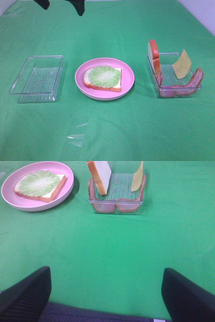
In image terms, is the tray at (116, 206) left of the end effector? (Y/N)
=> N
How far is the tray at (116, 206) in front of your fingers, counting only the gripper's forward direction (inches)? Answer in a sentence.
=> I'd say 12.5 inches.
